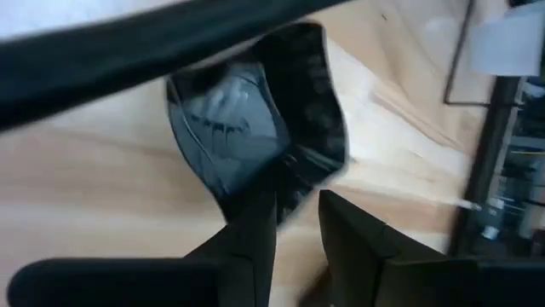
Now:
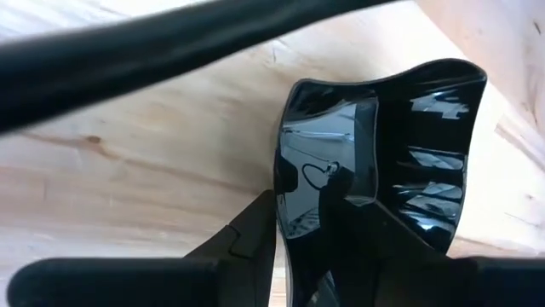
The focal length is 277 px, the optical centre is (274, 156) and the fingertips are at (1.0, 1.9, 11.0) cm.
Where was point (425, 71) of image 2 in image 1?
[283, 34]
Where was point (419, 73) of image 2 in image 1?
[281, 38]
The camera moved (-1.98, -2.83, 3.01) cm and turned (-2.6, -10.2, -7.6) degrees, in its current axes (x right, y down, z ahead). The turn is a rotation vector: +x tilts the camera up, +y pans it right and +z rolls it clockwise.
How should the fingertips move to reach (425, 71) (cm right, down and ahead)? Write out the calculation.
In image 1: (283, 34)
Lens distortion: small
Corrected for the turn = (283, 34) rotated by (2.6, 10.2, 7.6) degrees = (352, 21)
Parallax in x = 352 - 425 = -73 px
Pixels from centre = 352 - 274 = 78 px
Depth = (focal length * move right - pixels from centre * move ahead) / parallax = (277 * (-1.98) - 78 * 3.01) / (-73) = (-548.46 - 234.78) / (-73) = -783.24 / (-73) = 10.7 cm
Right of the camera = (x - centre x) * depth / focal length = (425 - 274) * 10.7 / 277 = 5.8 cm
Down from the camera = (y - centre y) * depth / focal length = (71 - 156) * 10.7 / 277 = -3.3 cm
Offset = (right, down, depth) - fingertips = (5.8, -3.3, 10.7) - (1.0, 1.9, 11.0) = (4.8, -5.2, -0.3) cm
If I closed now, would that point be between the fingertips? no
